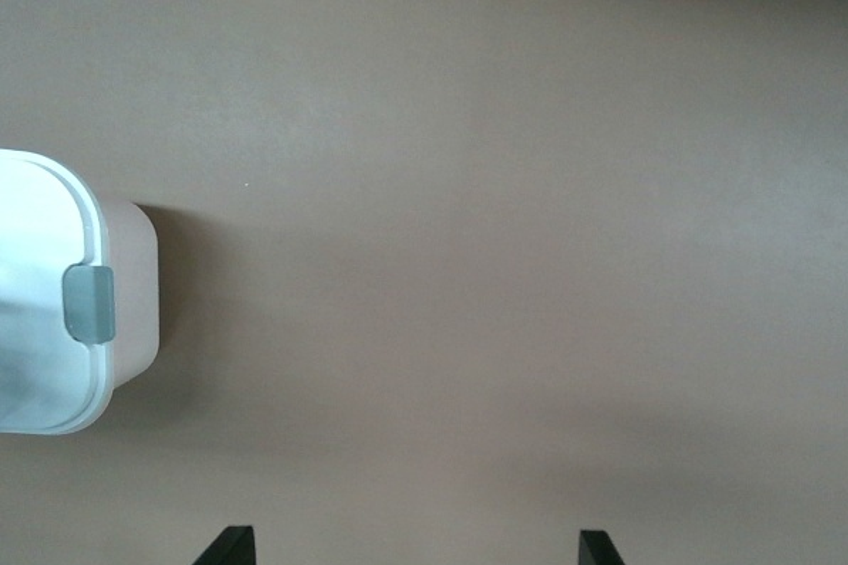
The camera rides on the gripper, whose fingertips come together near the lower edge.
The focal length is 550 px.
My fingers reach the lid seen at column 54, row 271 once I move 31.5 centimeters left, 8.6 centimeters up and 29.4 centimeters forward.
